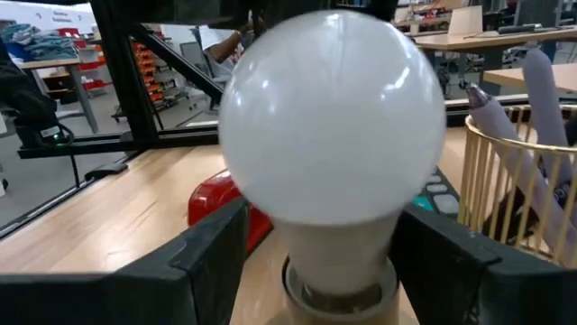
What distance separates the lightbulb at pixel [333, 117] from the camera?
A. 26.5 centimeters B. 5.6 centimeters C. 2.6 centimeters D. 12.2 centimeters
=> B.
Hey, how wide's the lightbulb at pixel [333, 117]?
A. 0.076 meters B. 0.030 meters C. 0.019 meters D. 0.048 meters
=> D.
